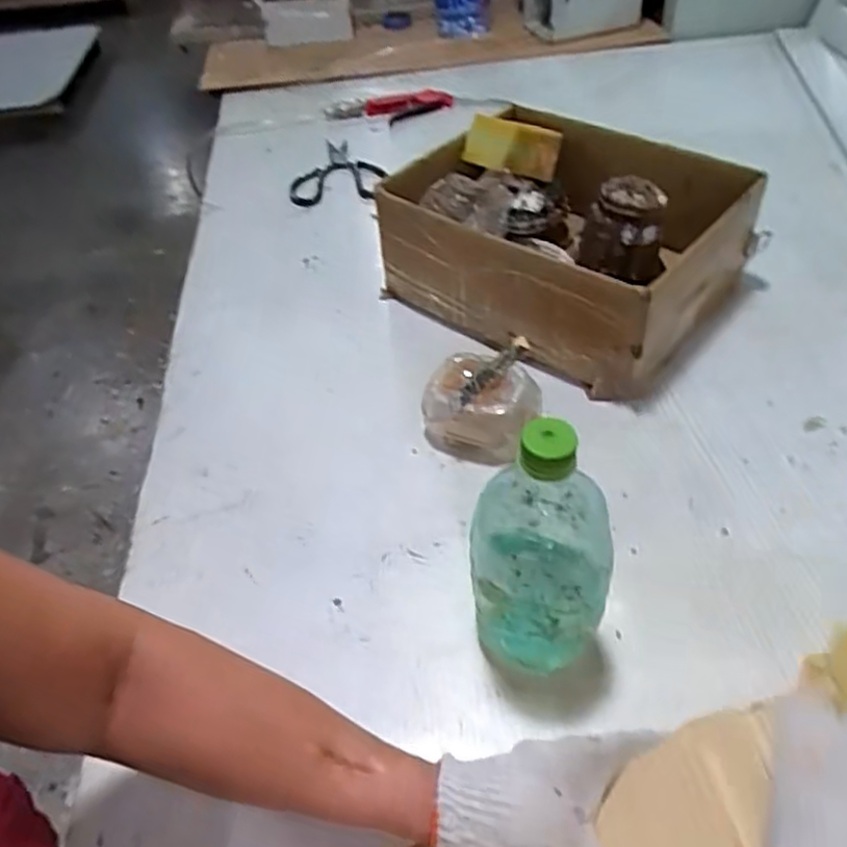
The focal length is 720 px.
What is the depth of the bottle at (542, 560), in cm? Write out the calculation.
Opposite edges: (540, 416), (540, 675)
Real span ~ 16.2 cm
Span in pixels = 675 - 416 = 259 px
Distance from the camera = focal length * real span / span in pixels = 720 * 16.2 / 259 = 45.0 cm
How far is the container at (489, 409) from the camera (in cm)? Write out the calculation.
Opposite edges: (421, 408), (542, 408)
Real span ~ 10.8 cm
Span in pixels = 542 - 421 = 121 px
Distance from the camera = focal length * real span / span in pixels = 720 * 10.8 / 121 = 64.3 cm
